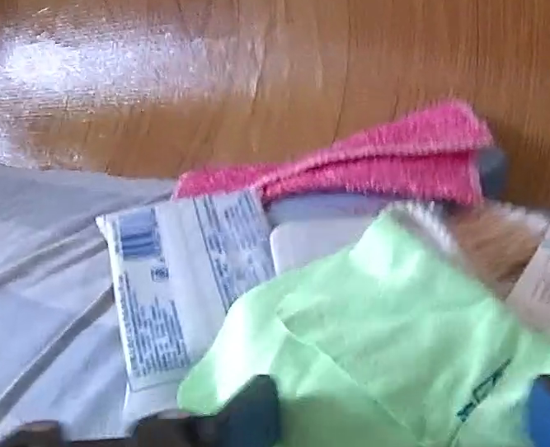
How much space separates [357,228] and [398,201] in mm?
30

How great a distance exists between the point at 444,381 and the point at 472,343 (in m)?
0.015

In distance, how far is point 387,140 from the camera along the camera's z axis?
0.299m

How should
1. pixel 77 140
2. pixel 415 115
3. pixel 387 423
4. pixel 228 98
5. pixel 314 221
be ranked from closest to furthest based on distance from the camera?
pixel 387 423, pixel 314 221, pixel 415 115, pixel 228 98, pixel 77 140

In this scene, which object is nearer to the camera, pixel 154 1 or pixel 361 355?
pixel 361 355

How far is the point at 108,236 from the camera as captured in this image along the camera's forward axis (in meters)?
0.253

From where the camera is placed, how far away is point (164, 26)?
459mm

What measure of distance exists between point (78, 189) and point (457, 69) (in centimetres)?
26.9

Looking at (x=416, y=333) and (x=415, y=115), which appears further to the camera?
(x=415, y=115)

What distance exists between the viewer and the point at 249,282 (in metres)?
0.230

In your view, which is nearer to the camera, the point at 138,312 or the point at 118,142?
the point at 138,312

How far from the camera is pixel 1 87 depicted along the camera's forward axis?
1.798 ft

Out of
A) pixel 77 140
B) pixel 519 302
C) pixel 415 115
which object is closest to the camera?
pixel 519 302

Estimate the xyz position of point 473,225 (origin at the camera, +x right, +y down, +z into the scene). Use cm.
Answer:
(8.5, 0.1, 25.5)

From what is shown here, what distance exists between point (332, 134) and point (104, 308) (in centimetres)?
19.7

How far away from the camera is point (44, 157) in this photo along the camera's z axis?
1.631ft

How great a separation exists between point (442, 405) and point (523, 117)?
0.825 ft

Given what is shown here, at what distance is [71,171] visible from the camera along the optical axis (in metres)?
0.466

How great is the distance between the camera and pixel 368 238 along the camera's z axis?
19.9 centimetres

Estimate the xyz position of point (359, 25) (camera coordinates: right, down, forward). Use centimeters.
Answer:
(5.1, -12.9, 38.5)

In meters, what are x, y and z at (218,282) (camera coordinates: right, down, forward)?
(-0.022, 0.022, 0.232)

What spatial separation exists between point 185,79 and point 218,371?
31.5cm

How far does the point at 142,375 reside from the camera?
20.5 cm
